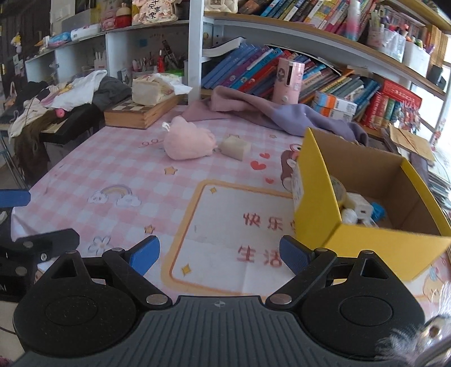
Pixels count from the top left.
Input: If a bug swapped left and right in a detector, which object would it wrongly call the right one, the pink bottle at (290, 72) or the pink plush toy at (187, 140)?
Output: the pink plush toy
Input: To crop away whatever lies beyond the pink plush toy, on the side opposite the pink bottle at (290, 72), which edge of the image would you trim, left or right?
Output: left
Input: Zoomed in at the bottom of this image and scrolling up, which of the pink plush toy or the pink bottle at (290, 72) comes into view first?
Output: the pink plush toy
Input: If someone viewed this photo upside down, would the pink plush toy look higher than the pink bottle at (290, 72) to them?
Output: yes
